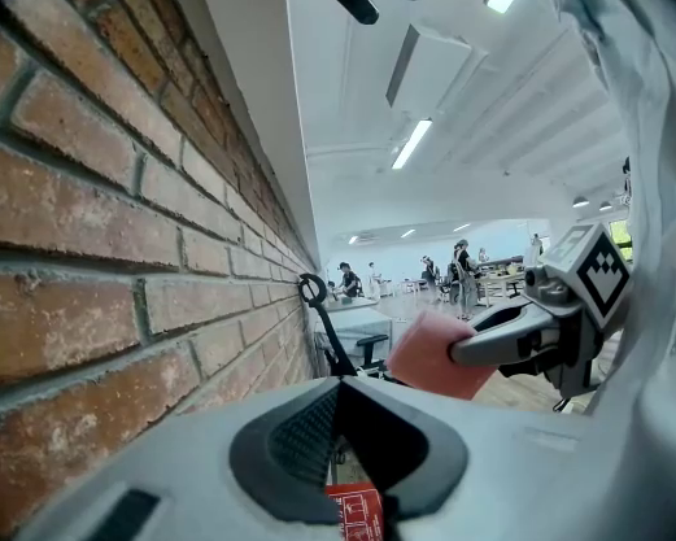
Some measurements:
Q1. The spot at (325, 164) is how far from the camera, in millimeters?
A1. 3135 millimeters

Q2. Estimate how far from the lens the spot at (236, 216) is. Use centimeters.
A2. 35.4 centimeters

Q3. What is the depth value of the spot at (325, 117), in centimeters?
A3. 228.3 centimeters

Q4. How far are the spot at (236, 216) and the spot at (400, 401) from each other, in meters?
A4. 0.397 meters

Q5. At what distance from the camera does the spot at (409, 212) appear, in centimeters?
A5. 379.1 centimeters

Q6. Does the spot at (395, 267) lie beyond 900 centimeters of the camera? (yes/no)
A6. no

